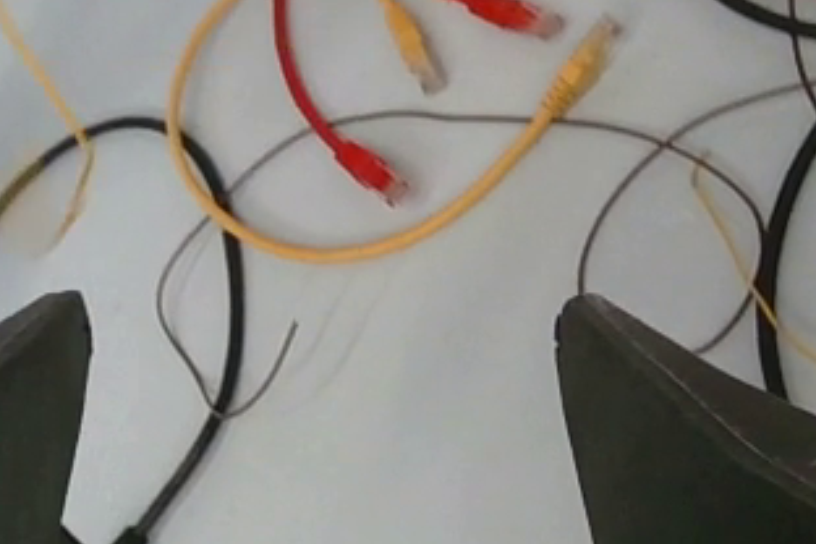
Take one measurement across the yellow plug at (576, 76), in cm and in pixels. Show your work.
Real size: about 4.3 cm
Endpoints: (550, 111), (619, 22)
Apparent size = sqrt((619 - 550)^2 + (111 - 22)^2) = 113 px
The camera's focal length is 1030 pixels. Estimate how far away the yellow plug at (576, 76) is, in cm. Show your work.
Distance = focal length * real size / apparent size = 1030 * 4.3 / 113 = 39.2 cm
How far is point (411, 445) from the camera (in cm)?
39.6
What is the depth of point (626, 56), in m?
0.400
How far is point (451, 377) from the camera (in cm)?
39.7
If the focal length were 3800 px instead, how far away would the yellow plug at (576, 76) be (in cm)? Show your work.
Distance = focal length * real size / apparent size = 3800 * 4.3 / 113 = 144.6 cm
